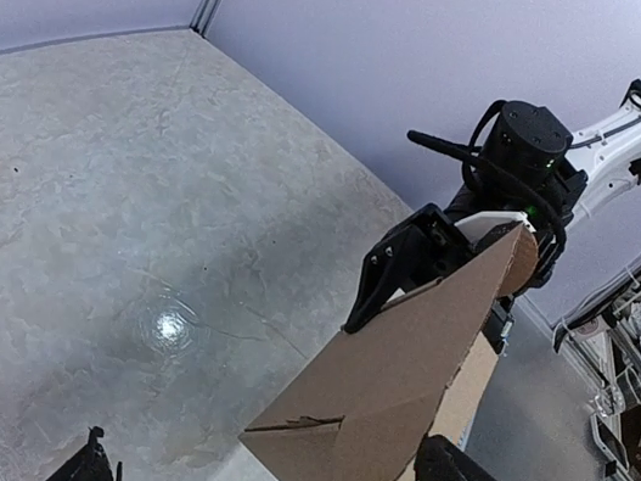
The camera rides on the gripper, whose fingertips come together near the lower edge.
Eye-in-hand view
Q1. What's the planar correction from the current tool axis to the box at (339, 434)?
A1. right by 3.0 centimeters, down by 4.4 centimeters

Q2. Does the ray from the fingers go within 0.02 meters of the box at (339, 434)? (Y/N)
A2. N

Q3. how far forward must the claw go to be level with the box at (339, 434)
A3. 4.5 centimeters

